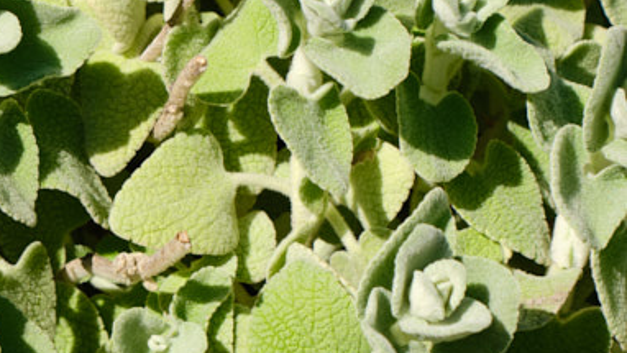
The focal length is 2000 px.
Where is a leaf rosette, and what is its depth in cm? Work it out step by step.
Pixel: (434, 311)
Opposite edges: (366, 337), (512, 278)
Apparent size = sqrt((512 - 366)^2 + (337 - 278)^2) = 157 px
Physical size: about 4.3 cm
Distance from the camera = focal length * physical size / apparent size = 2000 * 4.3 / 157 = 54.8 cm
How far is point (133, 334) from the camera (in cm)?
57.2
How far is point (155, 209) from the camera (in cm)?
58.8
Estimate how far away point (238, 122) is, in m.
0.620
